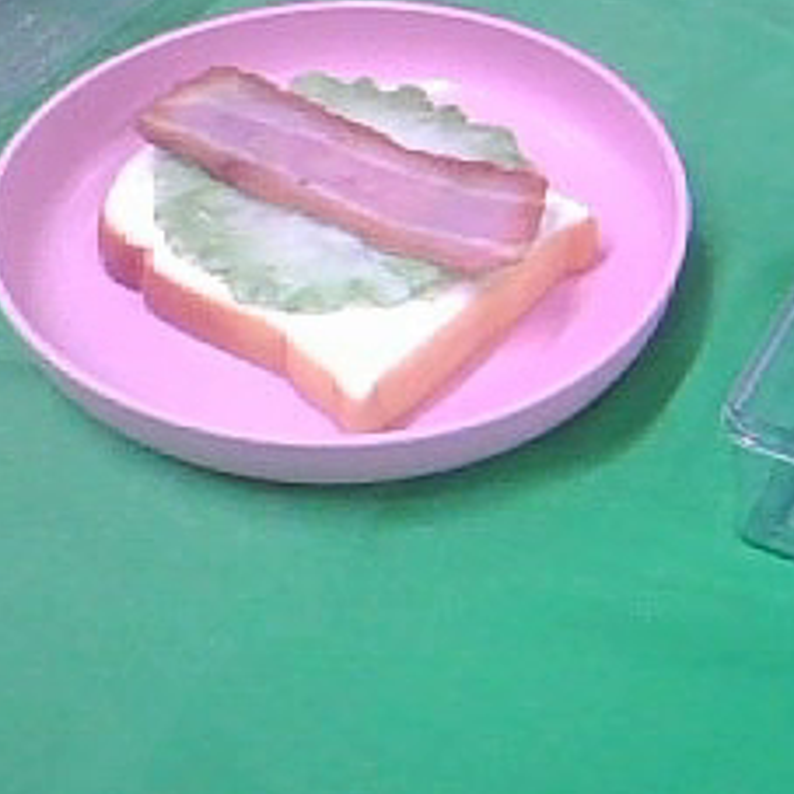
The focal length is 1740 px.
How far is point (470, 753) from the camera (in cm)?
42.6
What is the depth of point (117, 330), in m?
0.51
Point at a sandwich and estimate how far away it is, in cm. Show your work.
Position in the image: (344, 232)
Opposite edges: (148, 109), (508, 330)
Size in pixels = √((508 - 148)² + (330 - 109)²) = 422 px
Physical size ≈ 13.0 cm
Depth = focal length · physical size / size in pixels = 1740 · 13.0 / 422 = 53.6 cm
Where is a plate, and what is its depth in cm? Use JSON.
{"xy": [155, 383], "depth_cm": 49.7}
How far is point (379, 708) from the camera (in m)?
0.43
